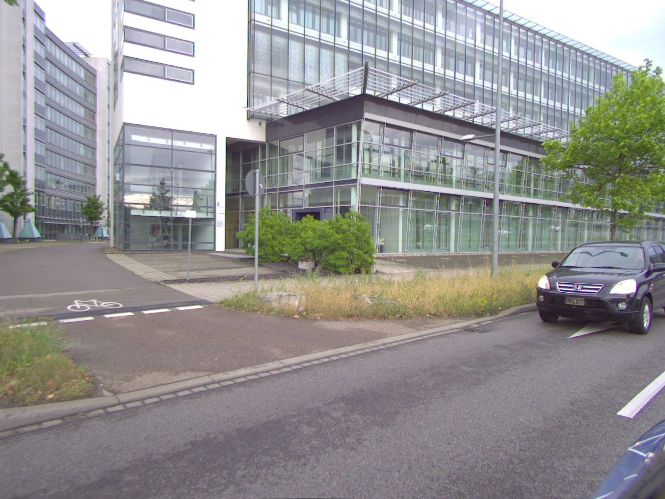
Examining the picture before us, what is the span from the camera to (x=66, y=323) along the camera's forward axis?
6.70 metres

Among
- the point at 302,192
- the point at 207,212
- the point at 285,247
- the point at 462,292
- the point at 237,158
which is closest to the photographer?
the point at 462,292

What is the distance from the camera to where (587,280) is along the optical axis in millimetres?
7834

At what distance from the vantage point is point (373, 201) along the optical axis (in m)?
27.6

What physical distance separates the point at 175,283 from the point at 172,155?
2445 cm

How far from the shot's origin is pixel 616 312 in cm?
767

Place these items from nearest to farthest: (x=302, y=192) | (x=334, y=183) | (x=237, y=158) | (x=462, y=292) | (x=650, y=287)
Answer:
(x=650, y=287) < (x=462, y=292) < (x=334, y=183) < (x=302, y=192) < (x=237, y=158)

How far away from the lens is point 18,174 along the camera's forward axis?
51.9 meters

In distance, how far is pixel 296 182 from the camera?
1304 inches

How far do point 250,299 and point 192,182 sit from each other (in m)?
24.2

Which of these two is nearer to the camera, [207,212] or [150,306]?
[150,306]

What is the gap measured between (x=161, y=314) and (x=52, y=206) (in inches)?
2846

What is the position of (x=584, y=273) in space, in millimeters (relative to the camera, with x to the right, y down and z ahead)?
(4613, 430, 7856)

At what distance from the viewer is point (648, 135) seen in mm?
17394

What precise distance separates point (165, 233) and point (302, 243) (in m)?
13.2

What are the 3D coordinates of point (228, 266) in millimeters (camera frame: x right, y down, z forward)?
(-4241, 684, 16643)

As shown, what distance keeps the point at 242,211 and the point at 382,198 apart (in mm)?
12376

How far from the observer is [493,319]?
29.1 ft

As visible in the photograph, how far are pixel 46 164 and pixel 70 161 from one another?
8.28 m

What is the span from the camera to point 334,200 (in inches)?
979

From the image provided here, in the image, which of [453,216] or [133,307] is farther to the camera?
[453,216]

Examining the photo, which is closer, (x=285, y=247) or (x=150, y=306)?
(x=150, y=306)

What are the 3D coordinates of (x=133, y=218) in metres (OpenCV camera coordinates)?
(-13.23, -2.01, 26.73)
